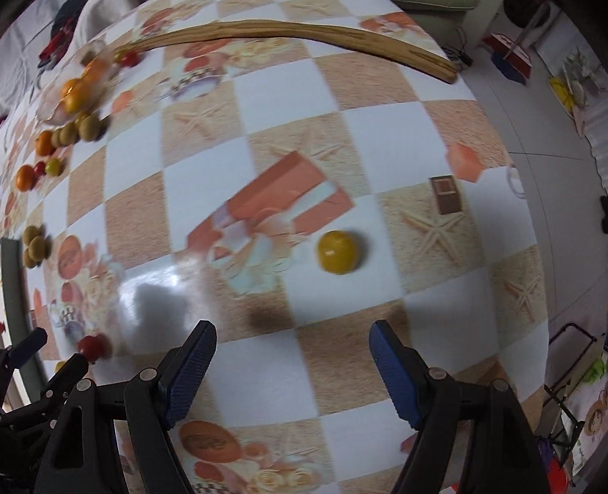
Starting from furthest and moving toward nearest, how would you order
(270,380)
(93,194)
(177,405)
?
(93,194) → (270,380) → (177,405)

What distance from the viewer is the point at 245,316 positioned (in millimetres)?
140

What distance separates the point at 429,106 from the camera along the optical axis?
148 millimetres

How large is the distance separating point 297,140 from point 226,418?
194mm

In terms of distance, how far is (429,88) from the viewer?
0.491 feet

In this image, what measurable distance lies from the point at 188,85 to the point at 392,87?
0.550 ft

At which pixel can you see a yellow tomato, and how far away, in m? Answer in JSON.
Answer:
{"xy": [337, 252], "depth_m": 0.124}

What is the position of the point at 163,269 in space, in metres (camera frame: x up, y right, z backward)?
(-0.014, -0.094, -0.146)

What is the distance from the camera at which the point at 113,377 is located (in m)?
0.140

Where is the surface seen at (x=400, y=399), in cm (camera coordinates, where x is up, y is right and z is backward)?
(-5.3, 3.5, -7.0)

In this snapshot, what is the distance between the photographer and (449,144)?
0.144 meters

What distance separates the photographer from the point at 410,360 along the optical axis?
7.7 centimetres

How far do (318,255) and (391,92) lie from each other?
0.137 metres

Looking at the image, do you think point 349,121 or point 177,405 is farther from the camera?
point 349,121

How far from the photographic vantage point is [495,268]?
0.131 metres

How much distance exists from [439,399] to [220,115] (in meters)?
0.202

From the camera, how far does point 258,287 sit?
14.2 centimetres
